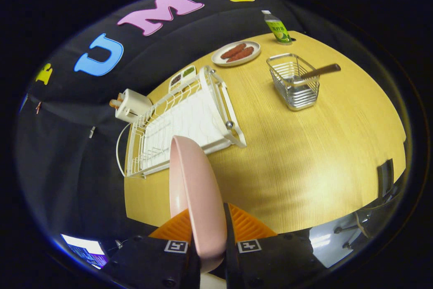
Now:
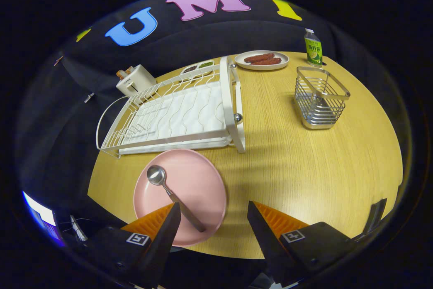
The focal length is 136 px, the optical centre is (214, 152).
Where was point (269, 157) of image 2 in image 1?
[267, 145]
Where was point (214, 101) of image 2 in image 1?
[208, 109]
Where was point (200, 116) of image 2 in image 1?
[200, 125]
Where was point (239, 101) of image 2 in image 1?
[228, 102]
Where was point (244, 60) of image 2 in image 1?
[221, 58]
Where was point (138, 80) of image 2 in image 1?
[134, 105]
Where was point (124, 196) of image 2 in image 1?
[162, 208]
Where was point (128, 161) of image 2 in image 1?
[155, 179]
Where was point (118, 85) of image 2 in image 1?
[117, 115]
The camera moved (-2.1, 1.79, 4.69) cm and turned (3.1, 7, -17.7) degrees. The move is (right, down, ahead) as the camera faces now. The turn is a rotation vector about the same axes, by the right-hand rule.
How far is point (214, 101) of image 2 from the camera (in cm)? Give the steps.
Same point in image 1: (208, 109)
Lens distortion: too large to triangulate
Depth by eye ≈ 30.4 cm
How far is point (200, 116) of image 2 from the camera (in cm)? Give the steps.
Same point in image 1: (200, 125)
Lens distortion: too large to triangulate
Depth by eye ≈ 29.6 cm
